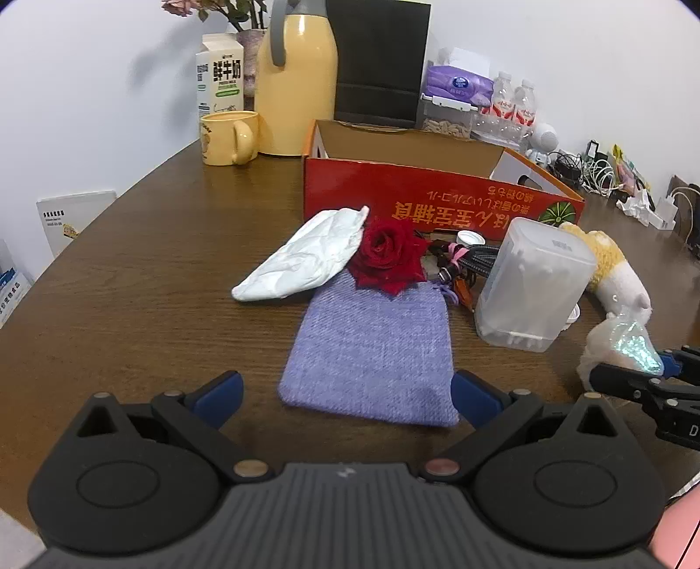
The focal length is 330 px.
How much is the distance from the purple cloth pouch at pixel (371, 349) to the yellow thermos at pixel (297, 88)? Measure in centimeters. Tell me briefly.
Around 43.2 cm.
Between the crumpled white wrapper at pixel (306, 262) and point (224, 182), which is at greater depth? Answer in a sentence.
The more distant is point (224, 182).
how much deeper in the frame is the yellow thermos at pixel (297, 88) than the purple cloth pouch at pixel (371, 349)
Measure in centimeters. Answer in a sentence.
My estimate is 23.3 cm.
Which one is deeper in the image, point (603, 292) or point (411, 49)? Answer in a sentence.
It's point (411, 49).
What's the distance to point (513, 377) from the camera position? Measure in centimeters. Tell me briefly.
19.1 cm.
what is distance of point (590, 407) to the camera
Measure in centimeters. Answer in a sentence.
The camera is 7.4 cm from point (590, 407).
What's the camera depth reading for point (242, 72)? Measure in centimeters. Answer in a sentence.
It's about 49.0 cm away.
